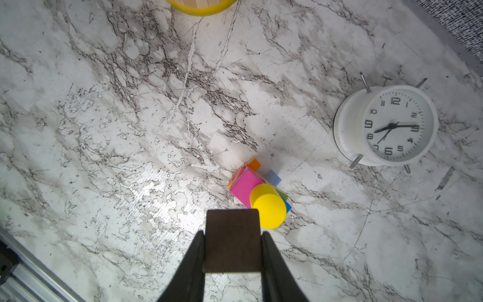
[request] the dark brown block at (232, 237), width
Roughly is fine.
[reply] I'd put it at 29 mm.
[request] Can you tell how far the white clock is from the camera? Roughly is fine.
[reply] Looks like 232 mm.
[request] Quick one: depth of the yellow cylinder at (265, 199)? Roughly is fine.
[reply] Close to 147 mm.
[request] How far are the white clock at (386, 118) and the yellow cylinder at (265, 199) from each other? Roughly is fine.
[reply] Close to 216 mm.
